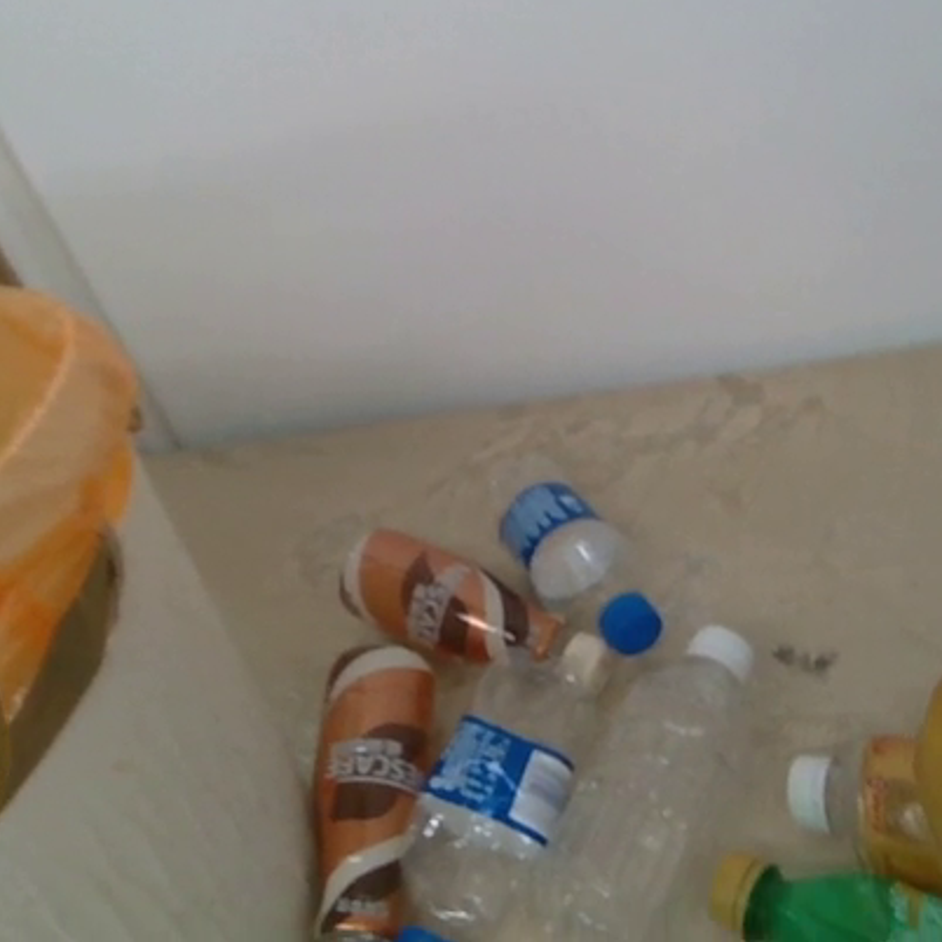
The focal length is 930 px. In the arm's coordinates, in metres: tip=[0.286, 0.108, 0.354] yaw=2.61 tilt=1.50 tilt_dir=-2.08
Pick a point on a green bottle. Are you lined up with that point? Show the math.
Green bottle: pixel (830, 912)
Where the gripper would land if lowered vertically: below the picture
Offset right in the picture ≈ 0.052 m
Offset up in the picture ≈ 0.135 m
Picture right, in the arm's axes = (cos(yaw), sin(yaw)) = (cos(2.61), sin(2.61)) = (-0.862, 0.507)
Picture up, in the arm's axes = (-sin(yaw), cos(yaw)) = (-0.507, -0.862)
Move = offset right × picture right + offset up × picture up = 0.052 × (-0.862, 0.507) + 0.135 × (-0.507, -0.862) = (-0.113, -0.090) m
Target = tip + move = (0.286, 0.108) + (-0.113, -0.090) = (0.173, 0.018) m
Distance to move = √((-0.113)² + (-0.090)²) = 0.144 m
Lined up (within 0.02 m)? 0.144 ≥ 0.02, so no
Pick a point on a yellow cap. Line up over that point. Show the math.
Yellow cap: pixel (736, 872)
Where the gripper would land if lowered vertically: below the picture
Offset right in the picture ≈ 0.021 m
Offset up in the picture ≈ 0.155 m
Picture right, in the arm's axes = (cos(yaw), sin(yaw)) = (cos(2.61), sin(2.61)) = (-0.862, 0.507)
Picture up, in the arm's axes = (-sin(yaw), cos(yaw)) = (-0.507, -0.862)
Move = offset right × picture right + offset up × picture up = 0.021 × (-0.862, 0.507) + 0.155 × (-0.507, -0.862) = (-0.097, -0.123) m
Target = tip + move = (0.286, 0.108) + (-0.097, -0.123) = (0.189, -0.015) m
Distance to move = √((-0.097)² + (-0.123)²) = 0.157 m
Lined up before the move (within 0.02 m)? 0.157 ≥ 0.02, so no
